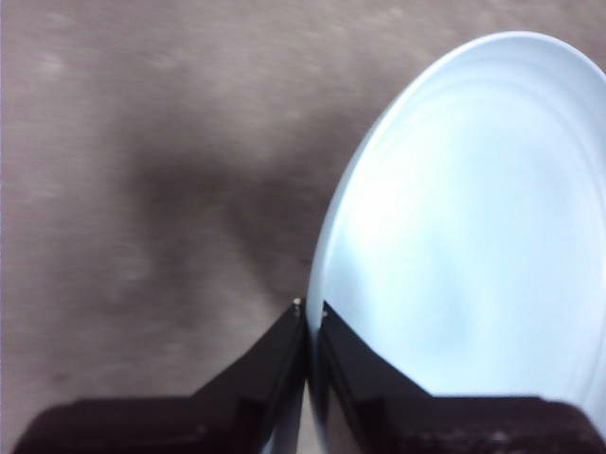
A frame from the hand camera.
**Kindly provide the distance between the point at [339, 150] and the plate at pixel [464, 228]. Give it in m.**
0.133 meters

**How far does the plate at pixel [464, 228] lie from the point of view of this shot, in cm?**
18.4 centimeters

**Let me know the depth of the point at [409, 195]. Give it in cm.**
16.7 centimeters

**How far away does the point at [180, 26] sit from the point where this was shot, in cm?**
30.9 centimeters

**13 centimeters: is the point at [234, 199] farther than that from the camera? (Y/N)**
Y

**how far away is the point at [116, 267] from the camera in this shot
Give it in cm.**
25.1 centimeters

